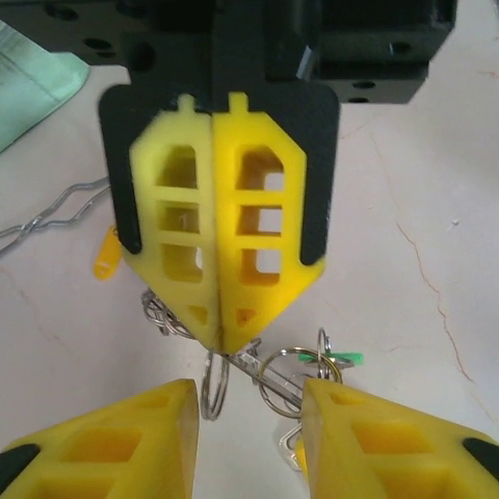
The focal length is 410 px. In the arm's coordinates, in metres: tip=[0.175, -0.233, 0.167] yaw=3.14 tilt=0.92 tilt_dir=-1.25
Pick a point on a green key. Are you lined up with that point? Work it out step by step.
Green key: at (343, 359)
Going straight down, the gripper lands at: (358, 414)
Offset right in the picture ≈ -0.004 m
Offset up in the picture ≈ 0.029 m
Picture right, in the arm's axes = (cos(yaw), sin(yaw)) = (cos(3.14), sin(3.14)) = (-1.000, 0.002)
Picture up, in the arm's axes = (-sin(yaw), cos(yaw)) = (-0.002, -1.000)
Move = offset right × picture right + offset up × picture up = -0.004 × (-1.000, 0.002) + 0.029 × (-0.002, -1.000) = (0.004, -0.029) m
Goal = tip + move = (0.175, -0.233) + (0.004, -0.029) = (0.179, -0.262) m
Length of the move = √(0.004² + (-0.029)²) = 0.029 m
Lined up (within 0.02 m)? 0.029 ≥ 0.02, so no
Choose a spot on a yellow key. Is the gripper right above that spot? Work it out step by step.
Yellow key: at (106, 256)
Going straight down, the gripper lands at: (358, 414)
Offset right in the picture ≈ -0.182 m
Offset up in the picture ≈ 0.121 m
Picture right, in the arm's axes = (cos(yaw), sin(yaw)) = (cos(3.14), sin(3.14)) = (-1.000, 0.002)
Picture up, in the arm's axes = (-sin(yaw), cos(yaw)) = (-0.002, -1.000)
Move = offset right × picture right + offset up × picture up = -0.182 × (-1.000, 0.002) + 0.121 × (-0.002, -1.000) = (0.182, -0.121) m
Goal = tip + move = (0.175, -0.233) + (0.182, -0.121) = (0.357, -0.354) m
Length of the move = √(0.182² + (-0.121)²) = 0.219 m
Lined up (within 0.02 m)? 0.219 ≥ 0.02, so no
